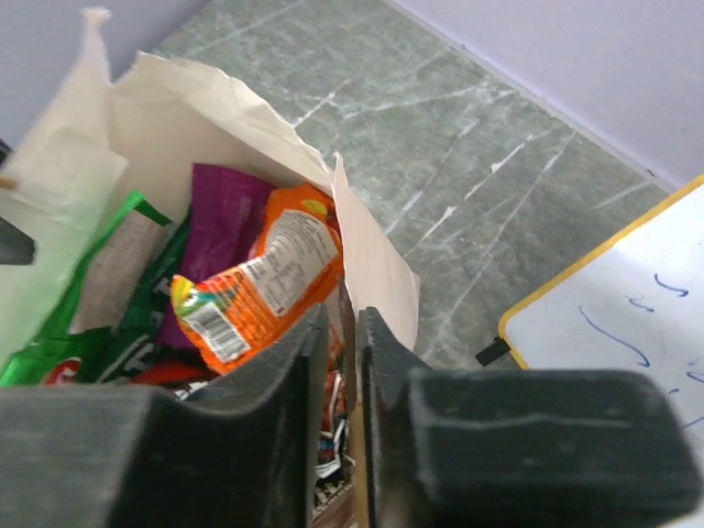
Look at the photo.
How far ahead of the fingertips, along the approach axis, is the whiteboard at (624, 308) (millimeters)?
102 mm
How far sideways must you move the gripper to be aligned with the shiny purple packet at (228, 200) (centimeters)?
8.8 cm left
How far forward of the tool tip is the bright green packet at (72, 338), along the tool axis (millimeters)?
44 mm
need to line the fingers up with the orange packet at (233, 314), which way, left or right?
left
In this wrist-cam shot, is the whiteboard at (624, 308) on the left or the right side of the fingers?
right
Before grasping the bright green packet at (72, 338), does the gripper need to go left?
yes
